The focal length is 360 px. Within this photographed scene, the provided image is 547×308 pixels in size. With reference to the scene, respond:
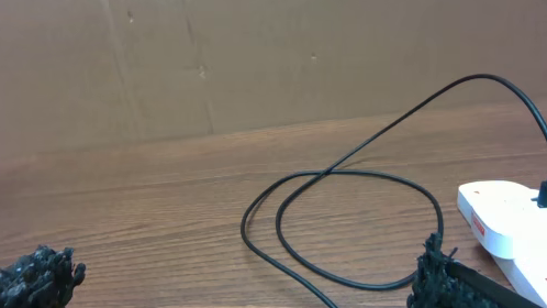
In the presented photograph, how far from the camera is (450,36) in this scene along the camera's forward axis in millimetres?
565

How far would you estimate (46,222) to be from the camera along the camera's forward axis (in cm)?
47.5

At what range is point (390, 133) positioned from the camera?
1.830 ft

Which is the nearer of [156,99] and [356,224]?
[356,224]

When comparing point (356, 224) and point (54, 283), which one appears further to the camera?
point (356, 224)

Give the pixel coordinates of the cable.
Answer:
(361, 173)

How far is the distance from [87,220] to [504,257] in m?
0.464

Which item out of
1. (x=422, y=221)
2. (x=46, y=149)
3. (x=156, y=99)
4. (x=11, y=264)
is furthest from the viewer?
(x=46, y=149)

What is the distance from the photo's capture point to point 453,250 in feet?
1.125

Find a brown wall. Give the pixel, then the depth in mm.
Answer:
[227, 30], 576 mm

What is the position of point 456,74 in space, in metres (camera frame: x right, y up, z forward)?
(0.294, 0.129, 0.590)

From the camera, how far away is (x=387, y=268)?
1.097 ft

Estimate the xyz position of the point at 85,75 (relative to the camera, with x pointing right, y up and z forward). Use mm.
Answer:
(-346, 144, 622)

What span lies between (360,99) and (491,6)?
0.754ft

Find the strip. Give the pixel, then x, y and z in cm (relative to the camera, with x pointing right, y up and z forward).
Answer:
[524,220], at (19.0, -5.0, 28.7)

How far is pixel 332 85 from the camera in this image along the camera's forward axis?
609 mm

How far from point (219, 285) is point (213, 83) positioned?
37.6 cm

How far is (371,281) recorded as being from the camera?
32.4 cm

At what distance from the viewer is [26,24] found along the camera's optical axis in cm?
58.5

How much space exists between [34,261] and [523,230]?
0.319 metres
